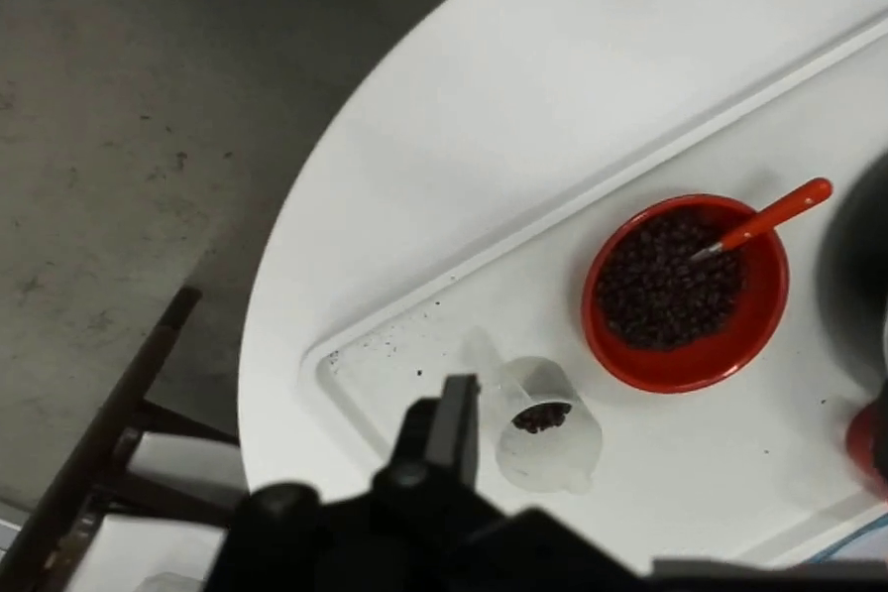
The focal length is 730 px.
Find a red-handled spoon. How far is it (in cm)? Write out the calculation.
Position in the image: (779, 212)
Edge pixels: (693, 259), (830, 183)
Span in pixels = √((830 - 693)² + (259 - 183)²) = 157 px
Physical span ≈ 11.7 cm
Distance = focal length × physical span / span in pixels = 730 × 11.7 / 157 = 54.4 cm
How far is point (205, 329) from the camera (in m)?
1.366
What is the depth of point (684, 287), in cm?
57.3
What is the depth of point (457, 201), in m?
0.547
